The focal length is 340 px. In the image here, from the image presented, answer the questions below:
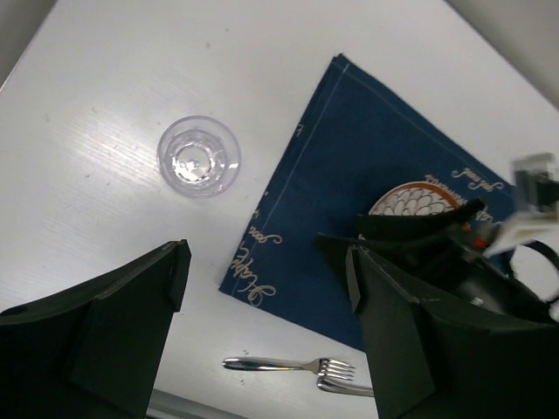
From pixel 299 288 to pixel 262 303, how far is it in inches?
2.21

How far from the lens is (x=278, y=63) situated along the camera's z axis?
0.454 metres

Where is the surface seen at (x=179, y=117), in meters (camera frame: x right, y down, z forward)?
(-0.123, -0.117, 0.419)

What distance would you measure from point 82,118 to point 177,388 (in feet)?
1.154

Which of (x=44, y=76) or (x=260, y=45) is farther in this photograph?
(x=260, y=45)

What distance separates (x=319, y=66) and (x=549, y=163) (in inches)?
13.02

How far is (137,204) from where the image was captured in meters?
0.410

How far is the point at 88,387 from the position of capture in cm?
7.9

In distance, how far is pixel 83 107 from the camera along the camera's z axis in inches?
15.13

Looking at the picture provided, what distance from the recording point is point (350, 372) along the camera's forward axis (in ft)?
1.714

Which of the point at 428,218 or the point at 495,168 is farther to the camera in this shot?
the point at 495,168

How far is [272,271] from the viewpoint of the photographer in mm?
467

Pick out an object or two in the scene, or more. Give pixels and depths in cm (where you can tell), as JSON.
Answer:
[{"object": "fork", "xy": [289, 364], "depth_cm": 48.8}, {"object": "glass", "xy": [199, 158]}, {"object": "plate", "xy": [420, 197], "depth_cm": 51.8}]

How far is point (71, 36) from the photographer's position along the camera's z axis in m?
0.376

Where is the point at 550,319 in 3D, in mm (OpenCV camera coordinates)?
(191, 75, 239)

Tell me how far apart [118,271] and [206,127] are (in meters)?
0.348

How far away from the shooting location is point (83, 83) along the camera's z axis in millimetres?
383

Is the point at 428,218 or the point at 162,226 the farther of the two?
the point at 162,226
